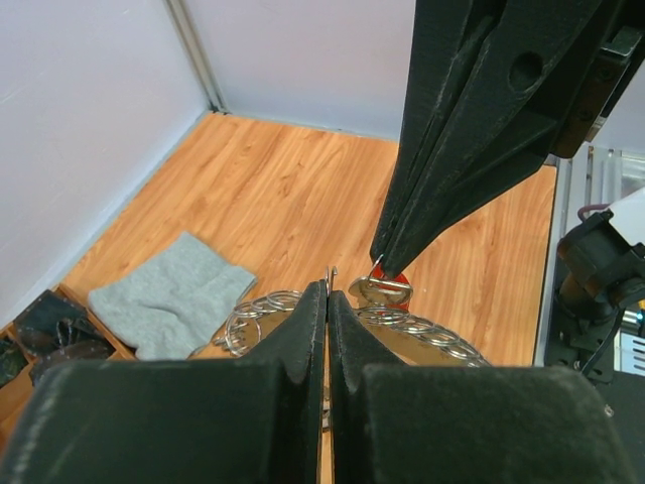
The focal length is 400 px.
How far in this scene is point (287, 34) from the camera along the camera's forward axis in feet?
2.339

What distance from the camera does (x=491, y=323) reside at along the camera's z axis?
0.506 meters

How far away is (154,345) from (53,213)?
1.018 ft

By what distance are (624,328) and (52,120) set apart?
851mm

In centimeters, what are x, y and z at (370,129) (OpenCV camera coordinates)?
(8.6, -23.9, 81.2)

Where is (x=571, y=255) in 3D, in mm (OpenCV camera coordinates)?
(263, 11, 421)

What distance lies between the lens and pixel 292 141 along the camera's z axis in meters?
0.773

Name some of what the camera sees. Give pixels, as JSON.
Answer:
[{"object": "keyring", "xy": [423, 331]}]

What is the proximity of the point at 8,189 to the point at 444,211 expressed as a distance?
2.172 ft

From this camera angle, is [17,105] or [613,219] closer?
[613,219]

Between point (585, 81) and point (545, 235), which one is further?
point (545, 235)

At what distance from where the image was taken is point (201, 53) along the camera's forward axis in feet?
2.671

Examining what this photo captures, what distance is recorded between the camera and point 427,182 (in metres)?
0.127

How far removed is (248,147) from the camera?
78.0 centimetres

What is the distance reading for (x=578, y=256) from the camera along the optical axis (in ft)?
1.356

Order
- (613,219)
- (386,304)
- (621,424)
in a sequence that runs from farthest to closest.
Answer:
(621,424) → (613,219) → (386,304)

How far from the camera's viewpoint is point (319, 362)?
0.080 metres

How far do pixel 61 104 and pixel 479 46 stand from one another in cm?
69.4
